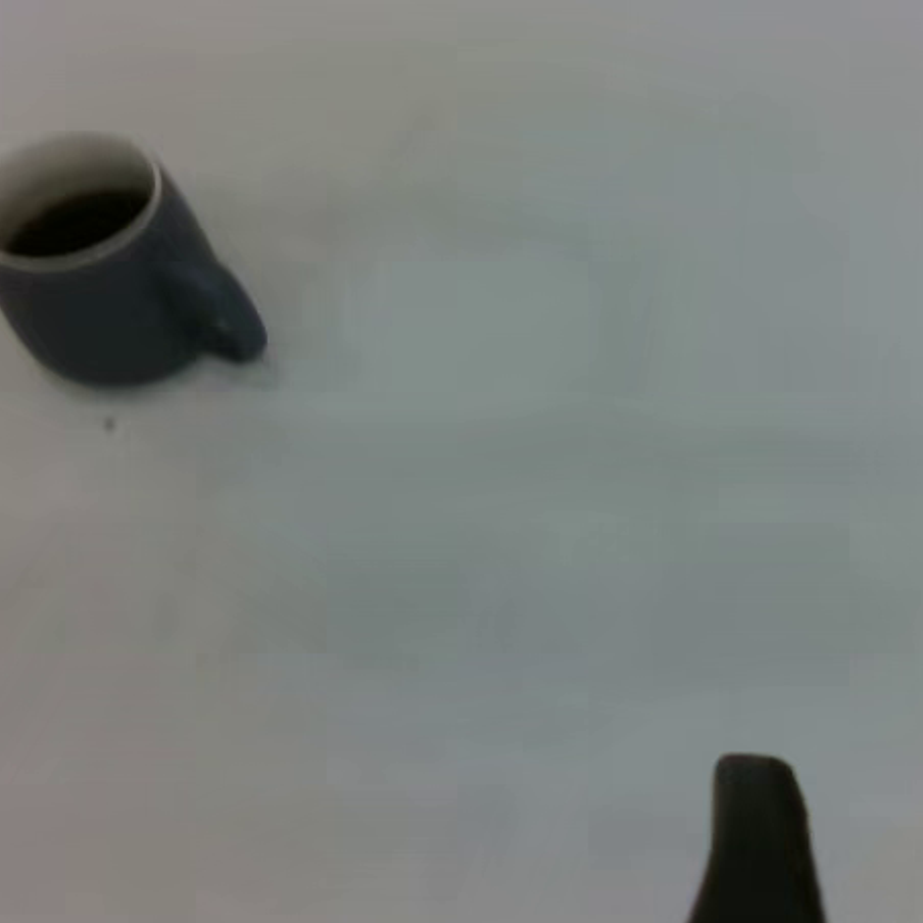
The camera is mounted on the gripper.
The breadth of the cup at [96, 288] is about 0.10 meters.
